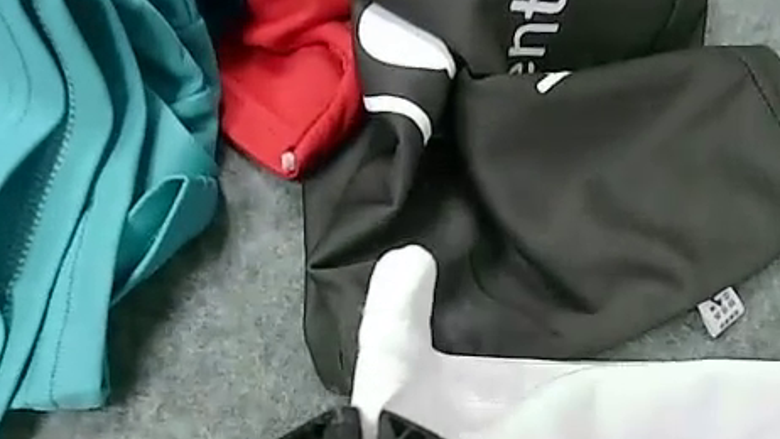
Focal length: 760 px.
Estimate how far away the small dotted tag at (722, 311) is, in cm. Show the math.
Physical size: about 1.4 cm
Edges: (704, 322), (741, 301)
Size in pixels = sqrt((741 - 704)^2 + (322 - 301)^2) = 43 px
Distance = focal length * physical size / size in pixels = 760 * 1.4 / 43 = 24.7 cm
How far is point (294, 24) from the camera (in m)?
0.247
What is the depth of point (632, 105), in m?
0.256
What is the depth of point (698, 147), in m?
0.255
